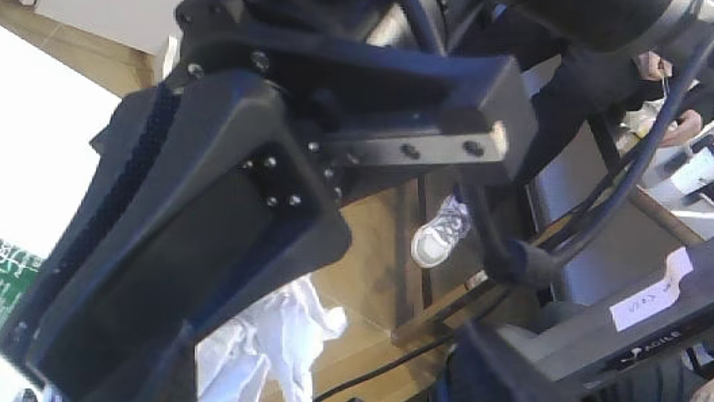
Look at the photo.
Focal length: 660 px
the paper at x=647, y=302 lateral displacement: right: 208 mm
